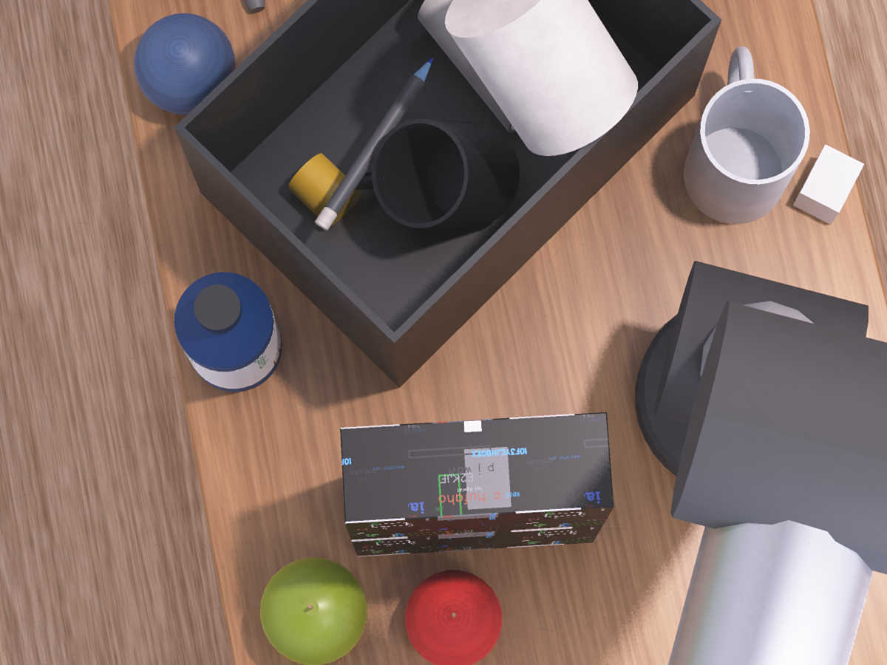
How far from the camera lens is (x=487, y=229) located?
167.0cm

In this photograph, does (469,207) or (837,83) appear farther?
(837,83)

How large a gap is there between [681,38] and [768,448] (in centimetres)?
62.6

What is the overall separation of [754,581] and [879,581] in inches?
23.71

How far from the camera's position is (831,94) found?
1.692m

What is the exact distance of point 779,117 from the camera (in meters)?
1.623

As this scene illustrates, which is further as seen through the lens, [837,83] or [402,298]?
[837,83]

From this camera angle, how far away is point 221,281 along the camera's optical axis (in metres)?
1.554

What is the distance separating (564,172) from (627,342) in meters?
0.194

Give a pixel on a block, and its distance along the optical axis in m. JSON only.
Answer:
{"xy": [828, 185], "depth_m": 1.642}

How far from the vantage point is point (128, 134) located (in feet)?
7.647

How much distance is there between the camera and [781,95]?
158.3 cm

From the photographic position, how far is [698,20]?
1546mm

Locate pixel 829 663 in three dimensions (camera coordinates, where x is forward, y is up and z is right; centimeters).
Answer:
(105.8, -14.9, 17.4)

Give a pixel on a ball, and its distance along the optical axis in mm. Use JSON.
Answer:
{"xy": [182, 61], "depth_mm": 1624}

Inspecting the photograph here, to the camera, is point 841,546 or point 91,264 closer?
point 841,546

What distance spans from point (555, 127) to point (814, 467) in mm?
516

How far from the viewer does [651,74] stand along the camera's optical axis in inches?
66.60

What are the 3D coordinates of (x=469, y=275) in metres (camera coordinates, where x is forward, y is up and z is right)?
(1.516, 0.036, 0.017)
